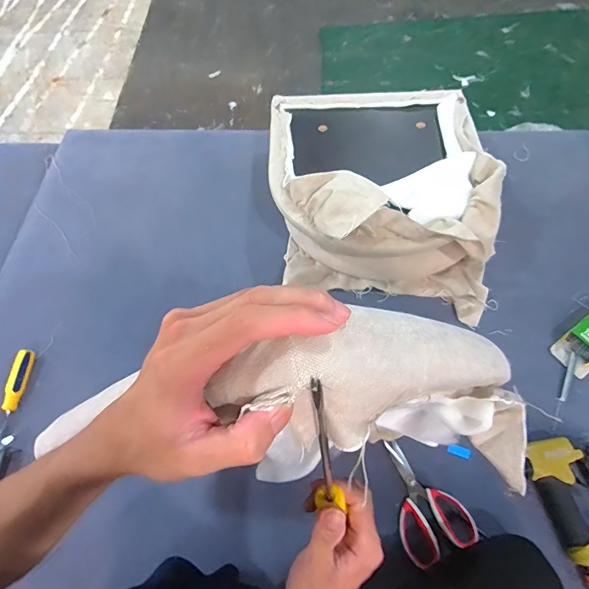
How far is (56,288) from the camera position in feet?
2.848

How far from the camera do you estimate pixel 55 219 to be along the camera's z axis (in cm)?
95.7

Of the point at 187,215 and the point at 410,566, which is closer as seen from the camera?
the point at 410,566

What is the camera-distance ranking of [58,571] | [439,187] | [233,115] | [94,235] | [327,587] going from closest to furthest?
[327,587] < [58,571] < [439,187] < [94,235] < [233,115]

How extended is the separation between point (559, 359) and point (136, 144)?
111.7 cm

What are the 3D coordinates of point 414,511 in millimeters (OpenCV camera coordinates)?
(191, 345, 641)

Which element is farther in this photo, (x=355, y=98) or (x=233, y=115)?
(x=233, y=115)

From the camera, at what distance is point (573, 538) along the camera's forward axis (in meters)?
0.607

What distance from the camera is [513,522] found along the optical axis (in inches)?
24.34

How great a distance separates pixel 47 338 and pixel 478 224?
86.4 cm

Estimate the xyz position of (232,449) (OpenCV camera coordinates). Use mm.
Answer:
(-30, 76, 198)

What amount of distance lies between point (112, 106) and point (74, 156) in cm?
171.1

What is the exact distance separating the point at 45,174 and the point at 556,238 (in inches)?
49.63

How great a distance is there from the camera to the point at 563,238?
0.903m

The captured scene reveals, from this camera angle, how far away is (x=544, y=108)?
7.358 feet

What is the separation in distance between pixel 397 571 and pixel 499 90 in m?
2.668

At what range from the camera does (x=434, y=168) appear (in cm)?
79.3

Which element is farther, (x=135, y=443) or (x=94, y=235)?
(x=94, y=235)

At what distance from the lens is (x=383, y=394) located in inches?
9.55

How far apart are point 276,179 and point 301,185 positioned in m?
0.085

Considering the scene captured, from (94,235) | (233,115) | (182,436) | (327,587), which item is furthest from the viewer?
(233,115)

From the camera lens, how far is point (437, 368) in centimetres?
28.7

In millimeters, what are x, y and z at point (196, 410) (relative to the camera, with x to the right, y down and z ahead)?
(-51, 60, 209)
